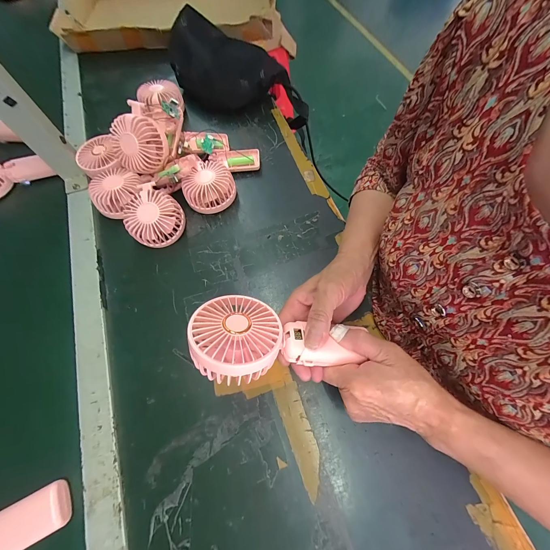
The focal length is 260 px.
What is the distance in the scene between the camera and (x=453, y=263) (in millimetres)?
219

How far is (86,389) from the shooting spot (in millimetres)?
331

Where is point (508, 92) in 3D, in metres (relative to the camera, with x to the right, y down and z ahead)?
(0.152, -0.118, 0.167)

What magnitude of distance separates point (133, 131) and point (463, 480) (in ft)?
2.07

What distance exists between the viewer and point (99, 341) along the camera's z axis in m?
0.36

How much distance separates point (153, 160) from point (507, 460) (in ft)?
1.81

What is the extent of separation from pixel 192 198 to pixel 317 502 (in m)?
0.44

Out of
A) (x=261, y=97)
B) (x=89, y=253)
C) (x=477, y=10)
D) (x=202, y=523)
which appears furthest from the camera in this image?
(x=261, y=97)

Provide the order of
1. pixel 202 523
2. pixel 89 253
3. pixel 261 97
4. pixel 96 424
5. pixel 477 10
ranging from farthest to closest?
pixel 261 97, pixel 89 253, pixel 96 424, pixel 202 523, pixel 477 10

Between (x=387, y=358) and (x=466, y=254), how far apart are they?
10.9cm

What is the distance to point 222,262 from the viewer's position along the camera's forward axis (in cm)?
40.7

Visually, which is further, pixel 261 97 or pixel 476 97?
pixel 261 97

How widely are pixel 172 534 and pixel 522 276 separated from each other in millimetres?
411

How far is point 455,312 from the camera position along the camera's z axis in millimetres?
223

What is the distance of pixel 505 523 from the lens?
0.27 meters

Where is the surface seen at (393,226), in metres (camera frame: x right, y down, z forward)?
(0.126, -0.052, 0.272)

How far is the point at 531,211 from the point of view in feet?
0.52

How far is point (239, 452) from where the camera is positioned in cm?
30.5

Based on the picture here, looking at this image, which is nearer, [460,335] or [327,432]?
[460,335]

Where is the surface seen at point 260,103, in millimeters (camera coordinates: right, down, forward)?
(-31, -374, 558)

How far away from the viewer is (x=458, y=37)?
190 mm

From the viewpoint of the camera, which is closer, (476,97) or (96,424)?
(476,97)

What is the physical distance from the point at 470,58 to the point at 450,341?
8.94 inches
